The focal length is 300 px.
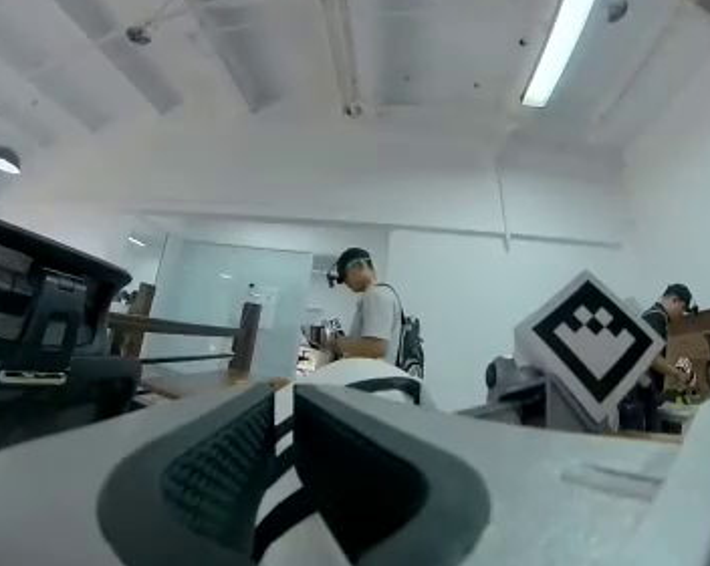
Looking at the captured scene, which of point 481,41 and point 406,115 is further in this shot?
point 406,115

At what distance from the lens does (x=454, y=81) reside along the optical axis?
2524mm

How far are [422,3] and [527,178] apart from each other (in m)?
1.874

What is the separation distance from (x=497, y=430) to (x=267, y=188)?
3.185m

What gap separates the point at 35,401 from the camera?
0.835ft

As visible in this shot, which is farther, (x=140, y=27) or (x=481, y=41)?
(x=481, y=41)

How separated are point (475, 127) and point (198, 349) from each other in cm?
447.8

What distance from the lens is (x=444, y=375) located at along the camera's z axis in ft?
8.503

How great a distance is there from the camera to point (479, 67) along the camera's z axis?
7.586ft

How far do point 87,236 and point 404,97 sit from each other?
14.207 ft

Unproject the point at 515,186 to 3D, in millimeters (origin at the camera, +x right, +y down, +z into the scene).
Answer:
(1577, -876, 2786)

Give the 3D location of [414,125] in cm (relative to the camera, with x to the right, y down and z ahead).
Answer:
(67.8, -161.6, 296.0)

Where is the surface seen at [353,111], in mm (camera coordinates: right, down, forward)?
(48, -1815, 2947)

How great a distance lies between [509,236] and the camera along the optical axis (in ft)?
8.911

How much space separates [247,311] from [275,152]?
1.737 meters

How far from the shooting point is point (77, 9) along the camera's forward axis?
1393 millimetres

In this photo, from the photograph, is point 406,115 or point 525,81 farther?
point 406,115

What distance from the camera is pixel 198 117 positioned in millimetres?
3163

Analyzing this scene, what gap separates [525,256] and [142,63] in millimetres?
4467

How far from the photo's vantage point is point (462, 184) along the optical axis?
282.0cm

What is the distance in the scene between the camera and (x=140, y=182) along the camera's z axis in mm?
3067
